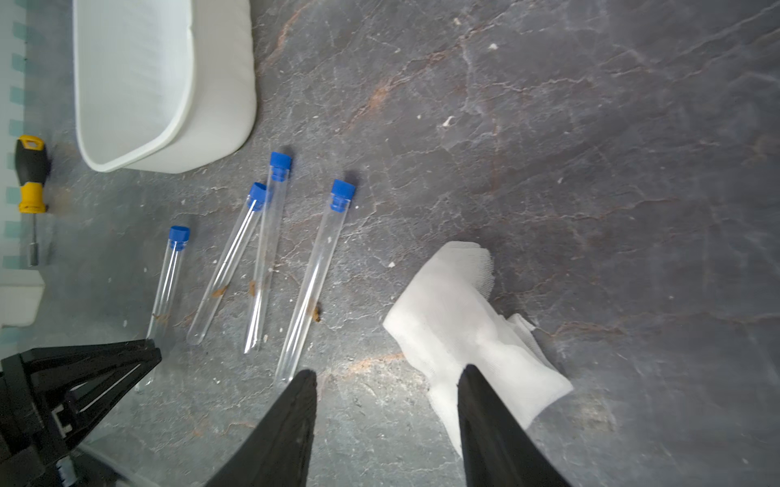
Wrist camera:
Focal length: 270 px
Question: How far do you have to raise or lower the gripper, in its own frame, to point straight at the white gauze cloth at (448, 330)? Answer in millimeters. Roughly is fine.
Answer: down: 21 mm

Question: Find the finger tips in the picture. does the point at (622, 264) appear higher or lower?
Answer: higher

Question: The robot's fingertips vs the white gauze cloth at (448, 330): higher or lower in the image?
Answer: lower

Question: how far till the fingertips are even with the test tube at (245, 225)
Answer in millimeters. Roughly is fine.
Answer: 161 mm

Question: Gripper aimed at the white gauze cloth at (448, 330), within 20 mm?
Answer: no

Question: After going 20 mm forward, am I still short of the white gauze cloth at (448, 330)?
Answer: yes

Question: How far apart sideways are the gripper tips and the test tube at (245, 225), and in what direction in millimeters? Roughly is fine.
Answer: left: 127 mm

